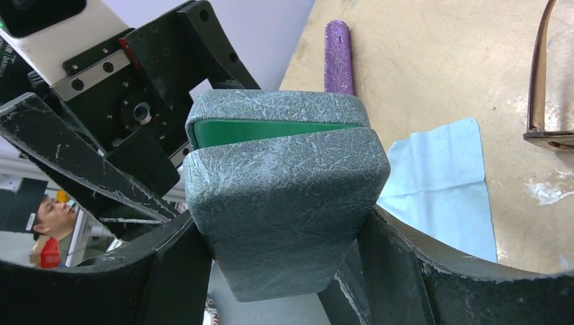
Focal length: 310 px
Question: Let me know how far beyond pixel (x=433, y=254) pixel (x=78, y=87) sits along the viewing direction. (in millimeters)
Answer: Approximately 92 millimetres.

Question: distance from camera to pixel (x=281, y=36) in millimeters?
Answer: It's 695 millimetres away.

Question: At what distance from the camera does pixel (x=489, y=214) appear in millimeters?
Answer: 241 millimetres, roughly.

Question: Identify whichever of pixel (x=113, y=20) and pixel (x=166, y=239) lies farther from the camera.
Answer: Pixel (x=113, y=20) is deeper.

Question: Estimate the camera's range to pixel (x=316, y=108). (in millimeters)
Answer: Pixel (x=316, y=108) sits about 106 millimetres away.

Question: what is distance between pixel (x=316, y=108) and pixel (x=78, y=87)
(in millimeters)
Answer: The distance is about 145 millimetres.

Question: Determine the distance from pixel (x=113, y=20) to pixel (x=433, y=254). (in millimeters)
Answer: They're about 206 millimetres apart.

